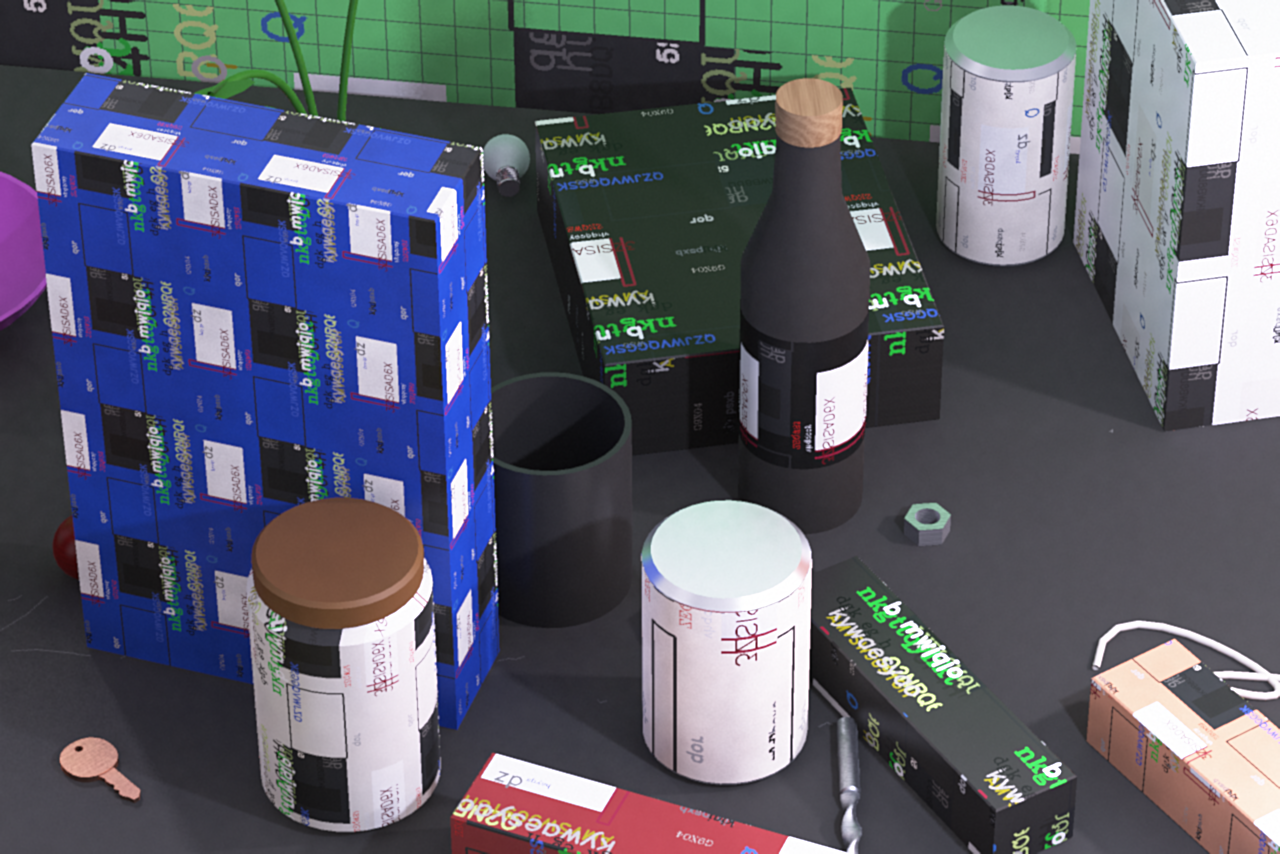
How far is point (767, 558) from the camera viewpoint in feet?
6.349

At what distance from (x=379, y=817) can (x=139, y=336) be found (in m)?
0.235

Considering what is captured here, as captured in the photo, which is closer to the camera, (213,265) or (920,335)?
(213,265)

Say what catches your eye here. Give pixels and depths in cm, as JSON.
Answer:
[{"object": "key", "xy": [97, 766], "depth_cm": 199.0}, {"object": "bottle", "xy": [804, 326], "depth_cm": 204.1}]

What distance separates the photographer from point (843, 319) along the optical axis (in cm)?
204.5

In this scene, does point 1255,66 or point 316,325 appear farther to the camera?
point 1255,66

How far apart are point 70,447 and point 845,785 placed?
0.376 m

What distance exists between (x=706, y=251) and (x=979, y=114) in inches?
6.14

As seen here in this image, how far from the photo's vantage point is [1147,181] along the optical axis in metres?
2.148

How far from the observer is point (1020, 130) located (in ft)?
7.303

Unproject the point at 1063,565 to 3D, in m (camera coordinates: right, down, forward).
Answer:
(0.200, 0.065, 2.100)

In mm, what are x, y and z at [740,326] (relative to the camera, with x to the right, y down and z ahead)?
(47, -47, 2074)

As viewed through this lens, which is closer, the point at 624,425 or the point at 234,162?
the point at 234,162

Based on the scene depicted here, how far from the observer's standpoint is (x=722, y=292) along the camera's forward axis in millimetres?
2171

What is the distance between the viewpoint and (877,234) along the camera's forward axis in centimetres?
220.8

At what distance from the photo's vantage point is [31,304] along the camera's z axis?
2217 millimetres

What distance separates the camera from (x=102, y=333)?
1933mm

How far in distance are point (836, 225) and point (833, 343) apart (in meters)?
0.059
